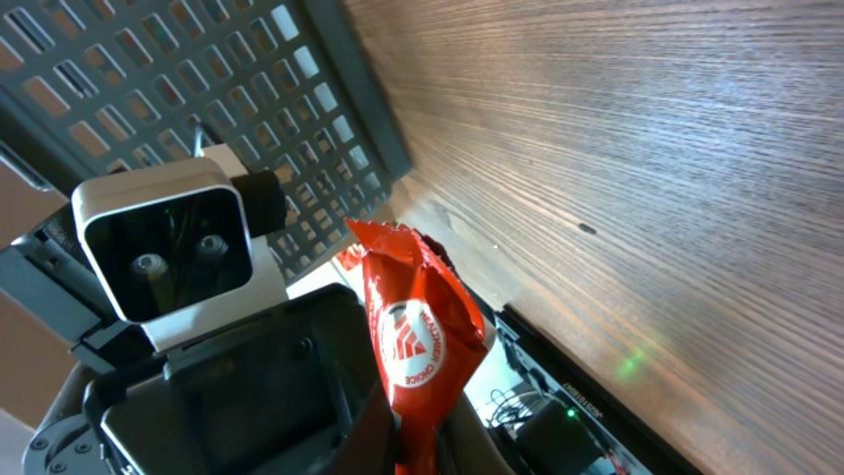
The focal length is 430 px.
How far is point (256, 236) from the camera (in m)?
0.15
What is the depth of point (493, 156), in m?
0.29
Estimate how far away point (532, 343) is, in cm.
45.6
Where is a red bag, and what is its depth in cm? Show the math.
Location: (429, 331)
Endpoints: (375, 350), (487, 328)
Apparent size = sqrt((487 - 375)**2 + (350 - 328)**2) = 114 px
Actual size ~ 2.0 cm
Distance from the camera = focal length * actual size / apparent size = 430 * 2.0 / 114 = 7.5 cm
